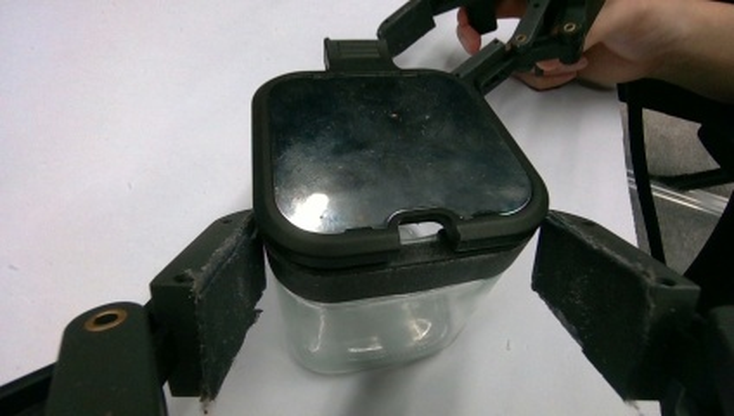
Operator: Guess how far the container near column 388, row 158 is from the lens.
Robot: Roughly 0.103 m.
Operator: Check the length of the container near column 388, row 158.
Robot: Probably 0.121 m.
